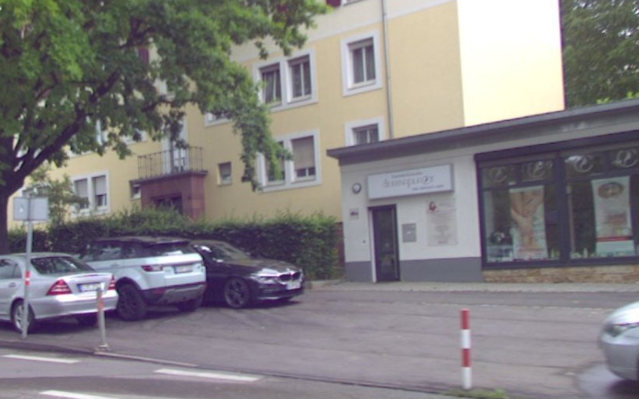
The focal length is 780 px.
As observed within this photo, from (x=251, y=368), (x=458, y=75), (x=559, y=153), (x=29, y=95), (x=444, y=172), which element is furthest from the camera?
(x=458, y=75)

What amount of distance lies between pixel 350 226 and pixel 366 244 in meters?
3.83

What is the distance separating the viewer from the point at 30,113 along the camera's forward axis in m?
18.3

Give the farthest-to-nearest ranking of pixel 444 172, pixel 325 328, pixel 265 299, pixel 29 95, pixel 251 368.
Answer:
pixel 444 172, pixel 29 95, pixel 265 299, pixel 325 328, pixel 251 368

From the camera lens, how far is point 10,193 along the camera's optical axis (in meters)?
21.0

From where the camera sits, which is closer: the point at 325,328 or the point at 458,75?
the point at 325,328

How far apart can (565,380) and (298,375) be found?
304cm

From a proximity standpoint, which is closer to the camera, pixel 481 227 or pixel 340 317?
pixel 340 317

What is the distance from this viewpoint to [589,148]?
19818mm

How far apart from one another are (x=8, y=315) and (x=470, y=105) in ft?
52.9

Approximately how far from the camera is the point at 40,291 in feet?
42.7

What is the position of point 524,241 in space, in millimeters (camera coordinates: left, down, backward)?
(-6185, 1325, -25760)

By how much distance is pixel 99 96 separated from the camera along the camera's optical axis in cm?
1877

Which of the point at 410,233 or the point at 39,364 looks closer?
the point at 39,364

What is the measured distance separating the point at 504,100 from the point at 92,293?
1774 cm

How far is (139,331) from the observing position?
1407cm

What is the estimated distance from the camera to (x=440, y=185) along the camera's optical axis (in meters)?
21.7

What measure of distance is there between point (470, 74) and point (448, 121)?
1614 mm

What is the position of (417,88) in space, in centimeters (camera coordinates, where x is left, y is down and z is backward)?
(-292, -333, -2563)

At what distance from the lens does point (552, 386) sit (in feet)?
29.6

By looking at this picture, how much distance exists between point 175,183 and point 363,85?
8.37 m

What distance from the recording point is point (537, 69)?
3038 cm

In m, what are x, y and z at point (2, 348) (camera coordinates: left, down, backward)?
(5.35, 2.44, -12.48)
